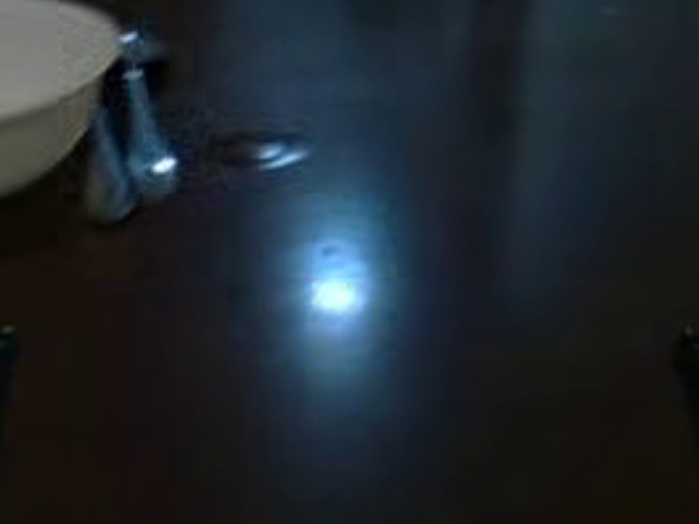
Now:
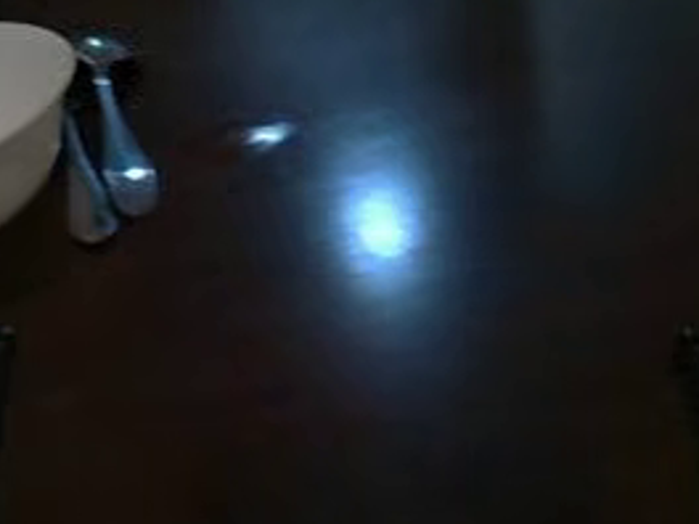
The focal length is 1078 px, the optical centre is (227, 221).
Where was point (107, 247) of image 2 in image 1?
[120, 227]
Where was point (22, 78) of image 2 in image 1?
[68, 53]
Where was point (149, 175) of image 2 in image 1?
[170, 167]
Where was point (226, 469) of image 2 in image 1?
[216, 438]
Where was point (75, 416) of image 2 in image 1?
[75, 369]
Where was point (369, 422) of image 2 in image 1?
[356, 417]
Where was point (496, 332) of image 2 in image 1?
[483, 358]
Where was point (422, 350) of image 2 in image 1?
[412, 363]
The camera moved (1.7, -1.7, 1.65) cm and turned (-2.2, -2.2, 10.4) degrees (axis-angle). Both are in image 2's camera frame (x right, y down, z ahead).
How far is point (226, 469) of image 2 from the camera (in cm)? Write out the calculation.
In image 1: (216, 438)
Lens distortion: small
Without the rotation = (216, 438) rotated by (2.2, 2.2, -10.4) degrees = (293, 390)
Shift in y = 390 - 469 = -79 px
Pixels from centre = 390 - 221 = 169 px
Depth = (focal length * move down - pixels from centre * move ahead) / shift = (1078 * (-1.7) - 169 * 1.65) / (-79) = (-1832.6 - 278.85) / (-79) = -2111.45 / (-79) = 26.7 cm
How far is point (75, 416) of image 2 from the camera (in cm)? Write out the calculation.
In image 1: (75, 369)
Lens distortion: small
Without the rotation = (75, 369) rotated by (2.2, 2.2, -10.4) degrees = (143, 348)
Shift in x = 143 - 75 = 68 px
Pixels from centre = 143 - 227 = -84 px
Depth = (focal length * move right - pixels from centre * move ahead) / shift = (1078 * 1.7 - (-84) * 1.65) / 68 = (1832.6 - (-138.6)) / 68 = 1971.2 / 68 = 29.0 cm
